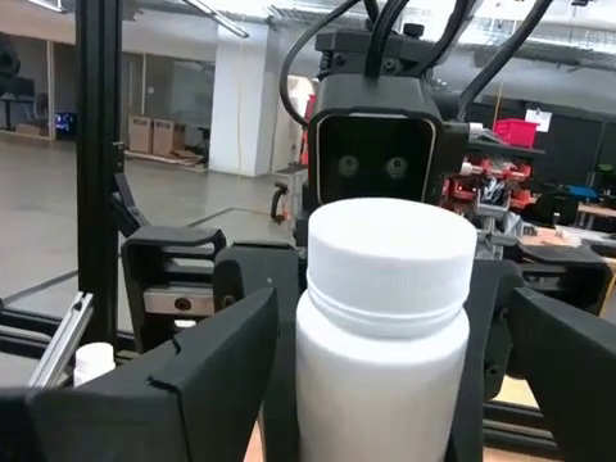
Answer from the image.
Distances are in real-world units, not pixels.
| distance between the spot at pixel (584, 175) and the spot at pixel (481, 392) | 451.3 cm |
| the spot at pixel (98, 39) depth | 47.0 cm |
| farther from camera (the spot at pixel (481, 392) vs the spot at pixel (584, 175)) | The spot at pixel (584, 175) |
